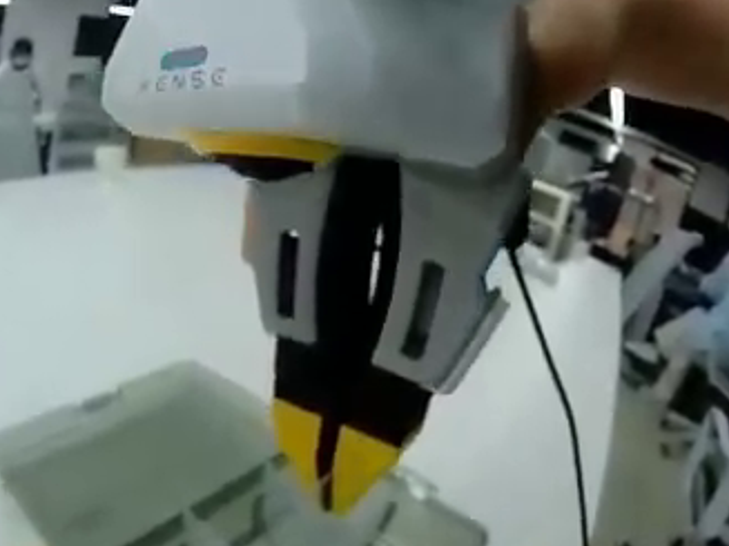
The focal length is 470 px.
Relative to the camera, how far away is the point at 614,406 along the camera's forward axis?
0.513 metres

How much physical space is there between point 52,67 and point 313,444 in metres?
4.800

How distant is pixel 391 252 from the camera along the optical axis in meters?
0.142

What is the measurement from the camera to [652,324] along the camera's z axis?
8.532ft

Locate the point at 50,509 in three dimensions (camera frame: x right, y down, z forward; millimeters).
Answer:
(-153, 113, 174)

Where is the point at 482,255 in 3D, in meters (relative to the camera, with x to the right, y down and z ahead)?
(0.030, -0.005, 0.117)

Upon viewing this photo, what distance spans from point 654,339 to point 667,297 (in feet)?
0.935

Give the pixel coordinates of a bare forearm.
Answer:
(703, 32)

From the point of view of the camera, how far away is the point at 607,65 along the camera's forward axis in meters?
0.118

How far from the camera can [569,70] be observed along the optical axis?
11.2 cm

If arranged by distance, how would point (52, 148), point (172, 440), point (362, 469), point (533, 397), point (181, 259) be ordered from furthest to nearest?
1. point (52, 148)
2. point (181, 259)
3. point (533, 397)
4. point (172, 440)
5. point (362, 469)

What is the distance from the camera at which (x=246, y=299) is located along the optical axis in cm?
51.2

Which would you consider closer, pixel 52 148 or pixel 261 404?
pixel 261 404

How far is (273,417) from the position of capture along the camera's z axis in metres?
0.157

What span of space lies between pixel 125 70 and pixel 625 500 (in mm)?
2014

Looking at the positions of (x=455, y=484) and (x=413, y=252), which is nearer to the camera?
(x=413, y=252)

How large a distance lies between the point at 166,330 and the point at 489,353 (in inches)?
14.30

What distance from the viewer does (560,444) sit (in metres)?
0.402
